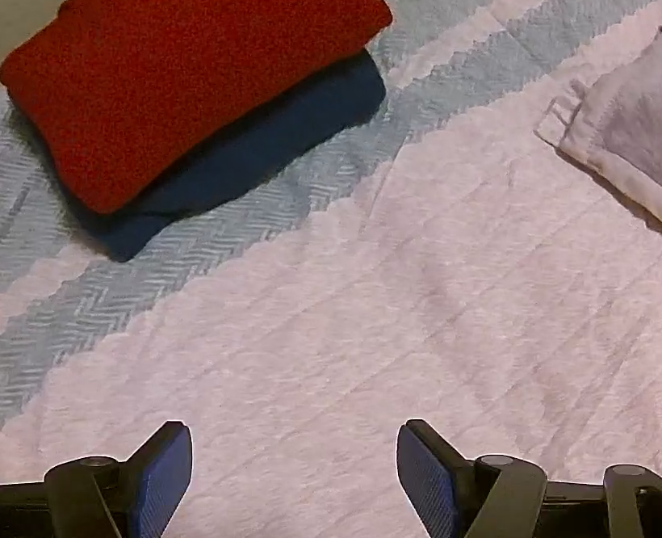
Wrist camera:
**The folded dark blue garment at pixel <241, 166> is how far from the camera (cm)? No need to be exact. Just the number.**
50

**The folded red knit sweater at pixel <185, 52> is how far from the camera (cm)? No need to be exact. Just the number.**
44

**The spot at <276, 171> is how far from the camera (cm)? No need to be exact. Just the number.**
52

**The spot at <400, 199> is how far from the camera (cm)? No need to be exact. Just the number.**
50

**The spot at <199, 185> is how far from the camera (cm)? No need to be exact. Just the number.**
48

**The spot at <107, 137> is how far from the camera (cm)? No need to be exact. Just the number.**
43

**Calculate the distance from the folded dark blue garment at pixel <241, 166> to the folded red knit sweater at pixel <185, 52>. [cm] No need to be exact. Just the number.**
11

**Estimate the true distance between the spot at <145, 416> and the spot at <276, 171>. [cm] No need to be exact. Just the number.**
24

